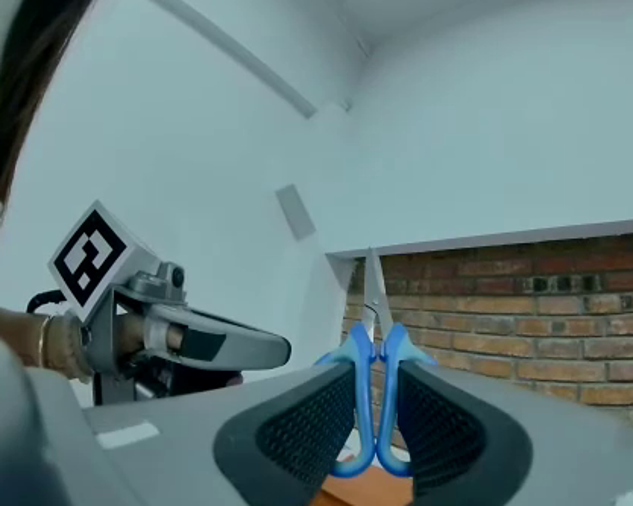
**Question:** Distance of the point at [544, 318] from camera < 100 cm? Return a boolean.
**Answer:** true

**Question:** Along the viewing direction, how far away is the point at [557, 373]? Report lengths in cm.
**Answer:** approximately 32.4 cm

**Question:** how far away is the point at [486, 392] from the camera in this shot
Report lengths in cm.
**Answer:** approximately 5.5 cm

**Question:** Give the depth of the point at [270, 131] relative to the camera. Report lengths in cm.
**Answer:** approximately 102.8 cm

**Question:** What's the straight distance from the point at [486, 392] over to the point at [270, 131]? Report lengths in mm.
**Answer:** approximately 1185 mm

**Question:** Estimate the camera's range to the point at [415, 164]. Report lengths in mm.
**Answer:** approximately 733 mm

